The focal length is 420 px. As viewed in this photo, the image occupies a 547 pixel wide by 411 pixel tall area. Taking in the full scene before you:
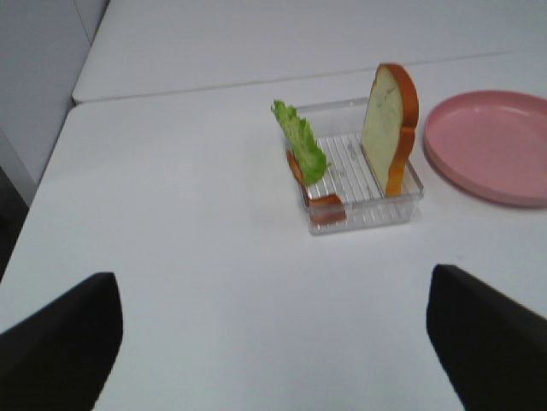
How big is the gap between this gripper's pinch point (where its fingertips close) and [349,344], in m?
0.309

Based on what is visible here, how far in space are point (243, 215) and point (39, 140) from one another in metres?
0.328

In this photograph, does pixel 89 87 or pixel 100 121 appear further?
pixel 89 87

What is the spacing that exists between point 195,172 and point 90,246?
161mm

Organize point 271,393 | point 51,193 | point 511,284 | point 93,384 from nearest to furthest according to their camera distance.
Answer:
point 93,384
point 271,393
point 511,284
point 51,193

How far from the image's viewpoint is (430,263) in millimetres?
455

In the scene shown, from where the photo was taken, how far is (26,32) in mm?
606

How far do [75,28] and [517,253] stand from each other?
2.596 ft

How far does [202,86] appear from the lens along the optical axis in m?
0.730

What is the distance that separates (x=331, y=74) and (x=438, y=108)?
20.5 cm

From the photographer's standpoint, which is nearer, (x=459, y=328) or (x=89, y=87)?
(x=459, y=328)

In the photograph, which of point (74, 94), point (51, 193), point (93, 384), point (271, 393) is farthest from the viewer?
point (74, 94)

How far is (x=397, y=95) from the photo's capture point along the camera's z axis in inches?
17.88

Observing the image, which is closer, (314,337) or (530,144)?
(314,337)

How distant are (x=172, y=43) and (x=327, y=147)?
439 millimetres

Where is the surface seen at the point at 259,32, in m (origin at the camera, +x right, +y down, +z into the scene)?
(-0.026, -0.314, 0.862)

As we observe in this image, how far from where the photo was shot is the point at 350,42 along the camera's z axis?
2.649 feet

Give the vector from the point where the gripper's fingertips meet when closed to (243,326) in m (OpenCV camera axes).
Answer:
(-0.028, 0.106, 0.296)

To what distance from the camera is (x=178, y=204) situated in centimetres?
53.8

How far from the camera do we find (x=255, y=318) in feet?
1.383

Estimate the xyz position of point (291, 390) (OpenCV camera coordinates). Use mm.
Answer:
(17, 178, 372)

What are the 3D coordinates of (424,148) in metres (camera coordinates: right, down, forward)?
(0.211, -0.053, 0.586)

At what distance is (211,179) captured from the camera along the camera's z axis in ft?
1.855

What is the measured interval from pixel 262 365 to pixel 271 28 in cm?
68.3

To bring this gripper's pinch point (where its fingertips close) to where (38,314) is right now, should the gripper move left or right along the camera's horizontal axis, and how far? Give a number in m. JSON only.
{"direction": "left", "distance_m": 0.050}

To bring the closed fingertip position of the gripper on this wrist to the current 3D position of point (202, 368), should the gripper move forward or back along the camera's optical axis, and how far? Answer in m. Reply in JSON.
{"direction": "forward", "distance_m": 0.270}

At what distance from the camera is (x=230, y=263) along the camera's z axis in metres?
0.470
